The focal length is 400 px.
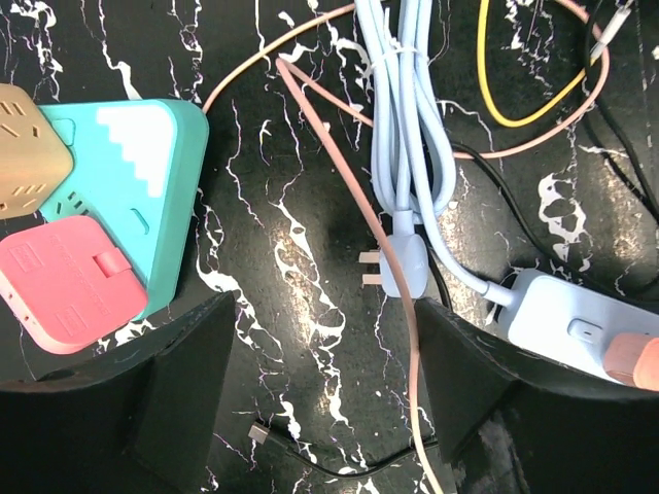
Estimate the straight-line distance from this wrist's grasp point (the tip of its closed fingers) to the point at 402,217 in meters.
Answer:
0.092

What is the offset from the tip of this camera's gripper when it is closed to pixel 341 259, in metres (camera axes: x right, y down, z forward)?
(0.008, -0.013, 0.108)

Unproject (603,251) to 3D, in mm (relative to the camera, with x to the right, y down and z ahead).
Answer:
(164, 1, 239)

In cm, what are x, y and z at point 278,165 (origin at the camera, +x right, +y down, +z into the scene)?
(-3.3, -5.4, 25.3)

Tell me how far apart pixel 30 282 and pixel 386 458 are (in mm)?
239

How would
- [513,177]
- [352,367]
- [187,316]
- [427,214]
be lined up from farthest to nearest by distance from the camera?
[352,367] → [513,177] → [427,214] → [187,316]

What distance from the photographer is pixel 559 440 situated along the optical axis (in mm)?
60

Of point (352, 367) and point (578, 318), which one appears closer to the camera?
point (578, 318)

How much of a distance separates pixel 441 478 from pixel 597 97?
10.18 inches

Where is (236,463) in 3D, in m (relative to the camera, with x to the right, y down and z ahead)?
(-0.069, 0.155, 0.289)

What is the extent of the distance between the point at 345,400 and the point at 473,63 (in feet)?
0.744

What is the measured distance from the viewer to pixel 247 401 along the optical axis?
281mm

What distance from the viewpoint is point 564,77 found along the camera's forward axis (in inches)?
8.93

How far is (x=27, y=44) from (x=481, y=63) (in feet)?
0.940

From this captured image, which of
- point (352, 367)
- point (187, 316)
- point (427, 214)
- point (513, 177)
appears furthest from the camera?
point (352, 367)

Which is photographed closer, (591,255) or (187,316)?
(187,316)

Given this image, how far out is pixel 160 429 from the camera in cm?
8.1

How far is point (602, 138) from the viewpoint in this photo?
0.229m

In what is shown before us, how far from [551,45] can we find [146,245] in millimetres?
256

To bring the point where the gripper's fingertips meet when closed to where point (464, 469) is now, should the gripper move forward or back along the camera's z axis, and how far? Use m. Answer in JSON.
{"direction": "back", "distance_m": 0.052}

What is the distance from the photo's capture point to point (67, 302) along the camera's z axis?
0.198 metres

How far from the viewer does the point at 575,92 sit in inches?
8.94

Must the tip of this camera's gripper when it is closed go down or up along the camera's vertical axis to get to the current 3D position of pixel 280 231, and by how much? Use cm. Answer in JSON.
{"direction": "up", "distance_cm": 3.2}

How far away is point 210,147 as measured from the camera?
0.256 metres

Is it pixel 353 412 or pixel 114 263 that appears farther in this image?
pixel 353 412

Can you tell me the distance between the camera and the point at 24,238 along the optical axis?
0.642 ft

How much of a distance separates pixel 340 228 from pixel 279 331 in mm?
81
